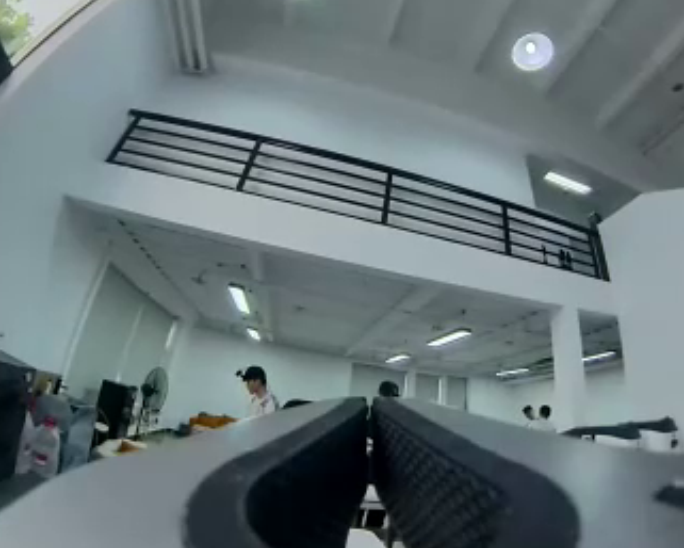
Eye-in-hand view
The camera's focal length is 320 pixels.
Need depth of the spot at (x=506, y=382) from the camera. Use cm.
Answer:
About 710.5cm from the camera.
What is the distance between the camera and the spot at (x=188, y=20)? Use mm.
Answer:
Somewhere near 3018mm.
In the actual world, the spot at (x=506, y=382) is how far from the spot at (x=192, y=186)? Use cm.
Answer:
About 767.8cm apart.
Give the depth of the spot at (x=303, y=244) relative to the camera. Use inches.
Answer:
I'd say 112.1in.
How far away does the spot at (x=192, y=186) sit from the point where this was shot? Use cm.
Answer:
Around 286.8cm.
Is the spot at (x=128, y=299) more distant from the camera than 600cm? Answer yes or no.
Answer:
no
